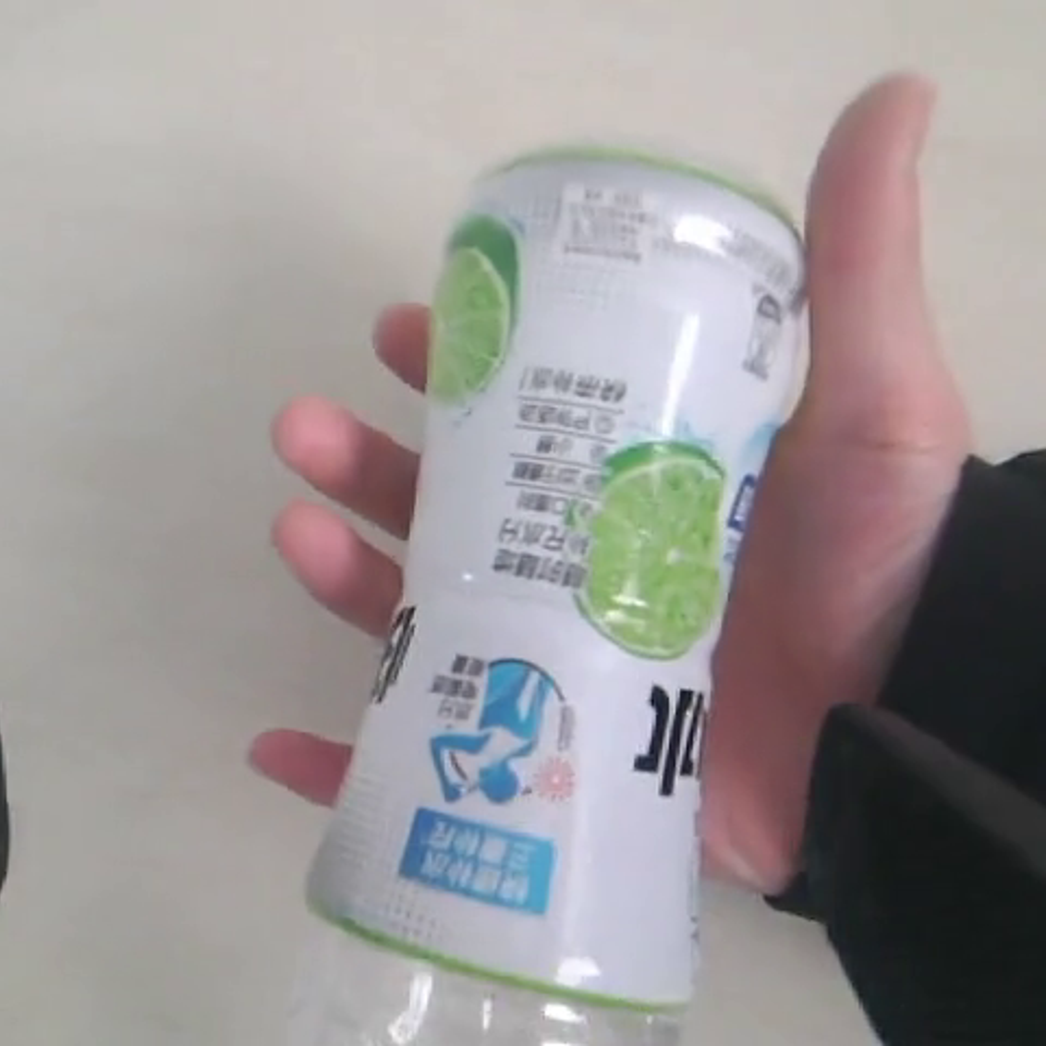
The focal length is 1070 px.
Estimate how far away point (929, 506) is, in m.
0.163
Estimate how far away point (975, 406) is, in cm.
27.7
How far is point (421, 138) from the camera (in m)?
0.318
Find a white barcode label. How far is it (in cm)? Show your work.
Location: (606, 223)
Edges: (558, 220), (654, 229)
Size in the image = sqrt((654 - 558)^2 + (229 - 220)^2) = 96 px
Actual size ≈ 1.3 cm
Depth = focal length * actual size / size in the image = 1070 * 1.3 / 96 = 14.5 cm
